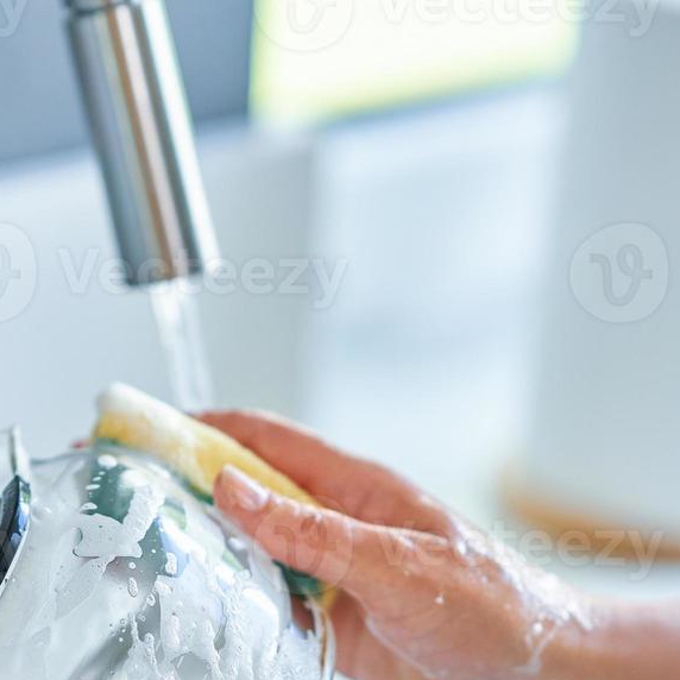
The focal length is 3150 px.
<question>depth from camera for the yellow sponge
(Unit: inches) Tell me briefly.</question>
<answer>The yellow sponge appears at a camera distance of 38.2 inches.</answer>
